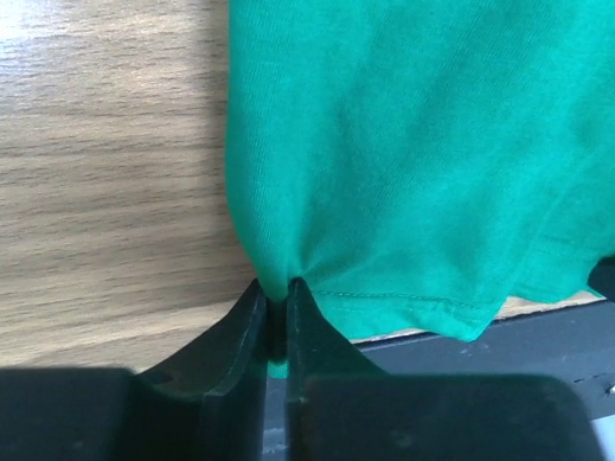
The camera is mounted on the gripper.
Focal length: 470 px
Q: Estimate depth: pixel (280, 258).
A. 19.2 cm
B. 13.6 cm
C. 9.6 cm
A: B
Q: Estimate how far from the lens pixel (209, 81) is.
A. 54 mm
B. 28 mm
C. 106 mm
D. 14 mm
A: C
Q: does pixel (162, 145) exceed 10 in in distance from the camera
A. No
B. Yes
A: A
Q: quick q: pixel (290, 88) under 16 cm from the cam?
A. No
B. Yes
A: B
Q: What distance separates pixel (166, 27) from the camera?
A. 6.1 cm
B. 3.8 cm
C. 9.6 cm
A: C
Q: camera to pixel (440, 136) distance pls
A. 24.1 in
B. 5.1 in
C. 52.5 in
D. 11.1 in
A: B
